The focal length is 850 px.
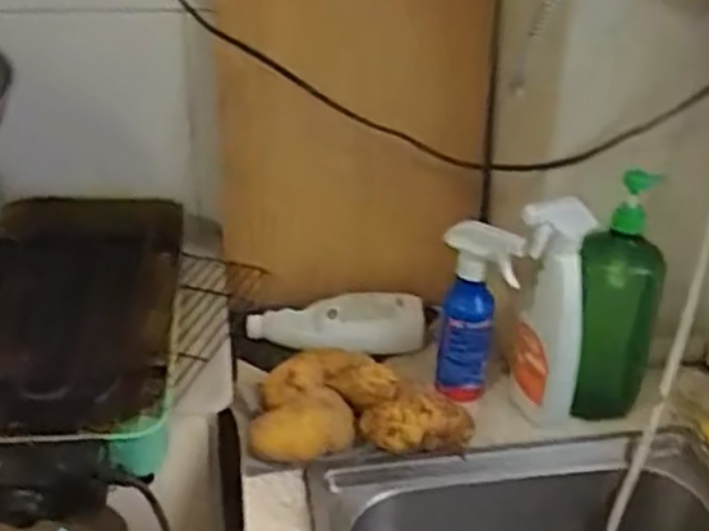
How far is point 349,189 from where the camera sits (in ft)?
3.568

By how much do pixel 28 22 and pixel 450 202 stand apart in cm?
59.5

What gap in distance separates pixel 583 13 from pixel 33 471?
2.481 ft

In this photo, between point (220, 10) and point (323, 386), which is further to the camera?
point (220, 10)

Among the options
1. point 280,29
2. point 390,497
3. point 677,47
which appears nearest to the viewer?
point 390,497

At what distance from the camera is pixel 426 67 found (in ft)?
3.830

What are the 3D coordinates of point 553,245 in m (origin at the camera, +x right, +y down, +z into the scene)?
(0.205, -0.020, 0.869)

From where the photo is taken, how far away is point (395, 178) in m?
1.045

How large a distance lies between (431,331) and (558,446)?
9.86 inches

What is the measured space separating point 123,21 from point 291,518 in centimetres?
62.6

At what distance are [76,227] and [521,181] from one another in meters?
0.553

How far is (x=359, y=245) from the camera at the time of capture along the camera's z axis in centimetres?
117.2

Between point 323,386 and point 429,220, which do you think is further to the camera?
point 429,220

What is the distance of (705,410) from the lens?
0.989 meters

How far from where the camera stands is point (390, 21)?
1115mm

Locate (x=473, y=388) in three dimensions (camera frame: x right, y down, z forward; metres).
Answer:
(0.138, 0.144, 0.986)

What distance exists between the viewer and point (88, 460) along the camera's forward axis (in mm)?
722

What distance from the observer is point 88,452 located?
72.1 centimetres

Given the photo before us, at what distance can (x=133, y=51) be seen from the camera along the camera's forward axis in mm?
1079

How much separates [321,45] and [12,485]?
0.717 m

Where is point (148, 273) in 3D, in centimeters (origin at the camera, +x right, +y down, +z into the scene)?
(-24.8, 1.0, 104.3)

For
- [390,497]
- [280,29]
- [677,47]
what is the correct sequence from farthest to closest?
[280,29] > [677,47] > [390,497]

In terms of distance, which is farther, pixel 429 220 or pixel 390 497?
pixel 429 220
